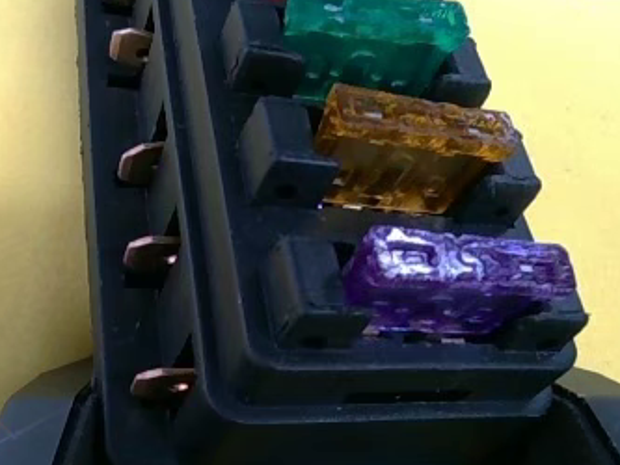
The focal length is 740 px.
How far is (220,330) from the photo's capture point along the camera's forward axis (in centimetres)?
6.9

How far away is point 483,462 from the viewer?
85 millimetres

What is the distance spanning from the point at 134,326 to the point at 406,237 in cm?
3.0

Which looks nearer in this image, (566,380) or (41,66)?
(566,380)

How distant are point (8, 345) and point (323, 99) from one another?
0.049m

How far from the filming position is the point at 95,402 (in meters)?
0.072

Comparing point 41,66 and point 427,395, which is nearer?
point 427,395

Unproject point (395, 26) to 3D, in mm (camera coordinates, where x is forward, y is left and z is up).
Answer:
(92, -10, 24)

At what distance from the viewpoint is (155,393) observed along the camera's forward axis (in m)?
0.072

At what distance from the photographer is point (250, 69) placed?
8.6 centimetres

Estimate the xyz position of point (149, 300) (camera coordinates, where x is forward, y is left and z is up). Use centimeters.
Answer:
(8.1, 1.8, -0.8)

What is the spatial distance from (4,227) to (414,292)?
2.34 inches

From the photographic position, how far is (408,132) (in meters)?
0.080

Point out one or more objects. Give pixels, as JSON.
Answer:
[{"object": "fuse box", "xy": [330, 227]}]

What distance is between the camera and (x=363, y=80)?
93 millimetres

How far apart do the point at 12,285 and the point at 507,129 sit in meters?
0.065

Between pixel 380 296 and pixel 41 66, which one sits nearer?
pixel 380 296

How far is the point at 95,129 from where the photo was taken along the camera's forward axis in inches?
3.70
